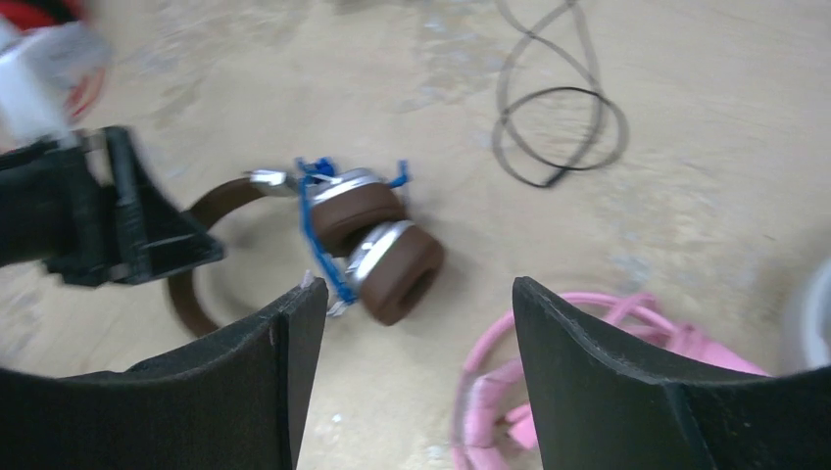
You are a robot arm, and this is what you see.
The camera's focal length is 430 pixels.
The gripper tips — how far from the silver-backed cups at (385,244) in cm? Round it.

The separation between the fingertips and the silver-backed cups at (385,244) measures 14 cm.

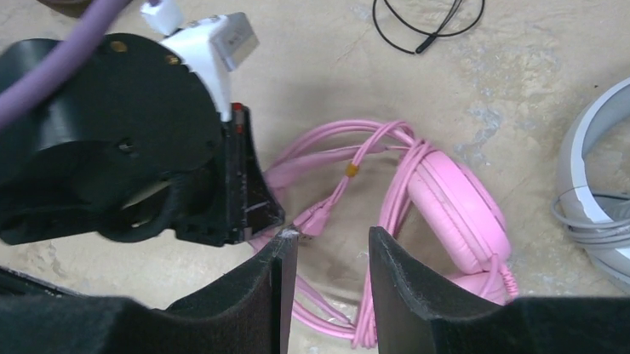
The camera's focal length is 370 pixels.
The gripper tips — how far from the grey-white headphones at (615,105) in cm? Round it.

The separation between the fingertips and the grey-white headphones at (615,105) measures 27 cm.

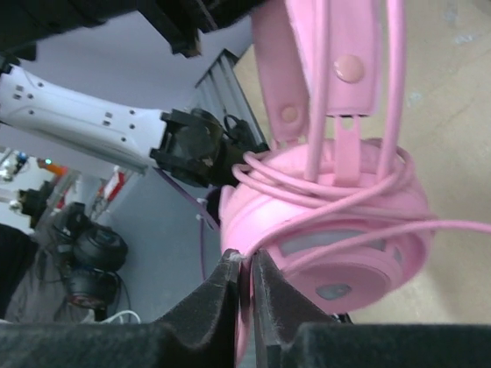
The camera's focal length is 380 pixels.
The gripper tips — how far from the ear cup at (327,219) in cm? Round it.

The separation between the fingertips and the ear cup at (327,219) measures 4 cm.

